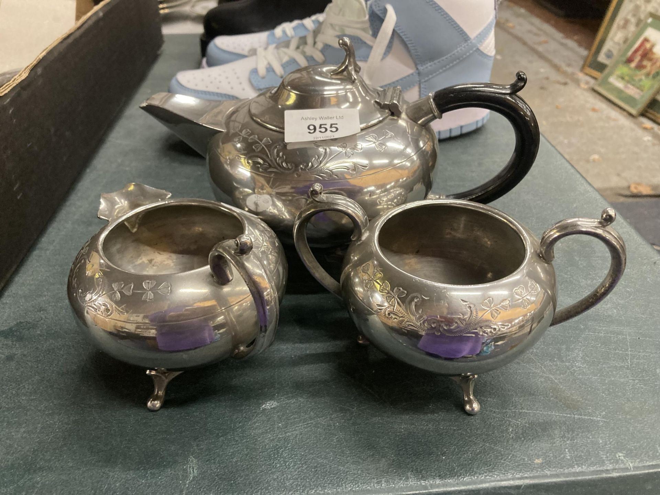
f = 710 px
| depth at the teapot @ (x=342, y=160) | 40.6 centimetres |
| nearer item, the blue and white sneaker @ (x=256, y=41) vs pixel (x=197, y=381) | pixel (x=197, y=381) |
| range the blue and white sneaker @ (x=256, y=41) to the teapot @ (x=342, y=160) | 33.0 centimetres |
